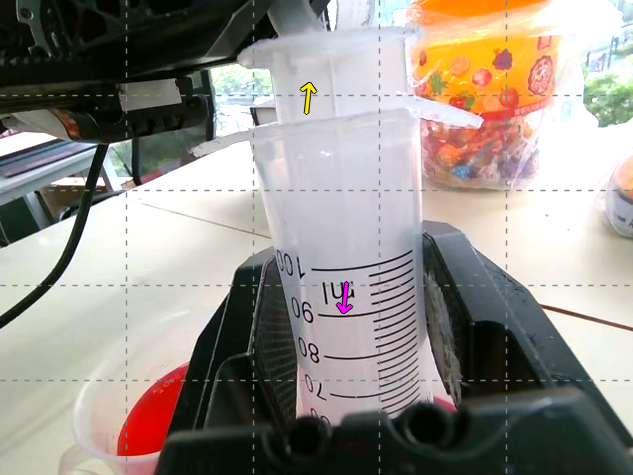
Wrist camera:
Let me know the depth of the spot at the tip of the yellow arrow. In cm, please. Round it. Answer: About 7 cm
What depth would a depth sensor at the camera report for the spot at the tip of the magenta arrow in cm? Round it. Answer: About 8 cm
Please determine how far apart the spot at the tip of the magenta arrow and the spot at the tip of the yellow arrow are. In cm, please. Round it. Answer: About 4 cm
